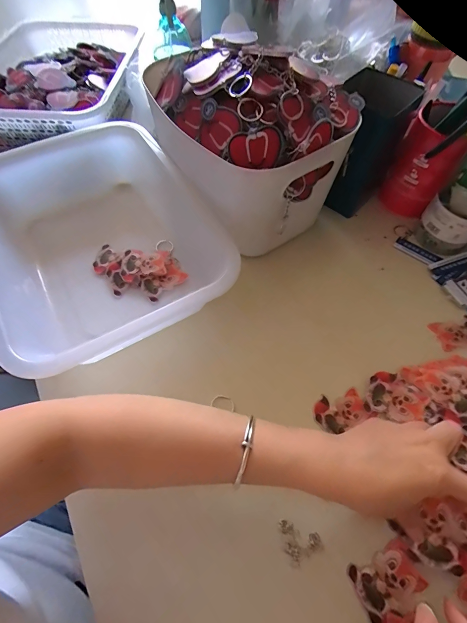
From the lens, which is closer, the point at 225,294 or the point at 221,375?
the point at 225,294

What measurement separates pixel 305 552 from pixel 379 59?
0.617m

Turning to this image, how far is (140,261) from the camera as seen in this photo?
0.411 meters

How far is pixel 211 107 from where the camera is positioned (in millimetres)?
310

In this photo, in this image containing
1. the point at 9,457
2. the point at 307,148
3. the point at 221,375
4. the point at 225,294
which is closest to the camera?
the point at 9,457

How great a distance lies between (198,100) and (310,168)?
0.136 metres

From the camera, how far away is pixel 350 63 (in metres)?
0.458

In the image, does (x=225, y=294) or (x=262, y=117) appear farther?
(x=225, y=294)

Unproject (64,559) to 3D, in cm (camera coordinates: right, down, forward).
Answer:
(-18.7, 27.4, 34.6)

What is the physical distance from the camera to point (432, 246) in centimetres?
44.1

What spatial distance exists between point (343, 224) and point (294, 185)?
0.531 ft

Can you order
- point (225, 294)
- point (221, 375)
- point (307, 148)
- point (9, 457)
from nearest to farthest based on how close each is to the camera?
point (9, 457) < point (307, 148) < point (225, 294) < point (221, 375)

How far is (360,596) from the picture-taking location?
0.847ft

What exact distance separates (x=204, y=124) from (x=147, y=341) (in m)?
0.241

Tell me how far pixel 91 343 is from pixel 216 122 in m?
0.244

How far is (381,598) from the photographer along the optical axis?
0.844ft

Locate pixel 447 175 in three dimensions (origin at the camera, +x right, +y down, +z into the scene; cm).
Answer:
(27.9, -17.7, 40.8)

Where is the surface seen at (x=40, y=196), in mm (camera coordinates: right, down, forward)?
(-307, -183, 498)

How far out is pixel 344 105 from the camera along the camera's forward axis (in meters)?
0.337

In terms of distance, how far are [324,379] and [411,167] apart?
0.326m

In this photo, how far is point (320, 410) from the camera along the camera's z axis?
13.17 inches

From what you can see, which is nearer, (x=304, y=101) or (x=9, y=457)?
(x=9, y=457)

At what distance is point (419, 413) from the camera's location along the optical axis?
0.320m
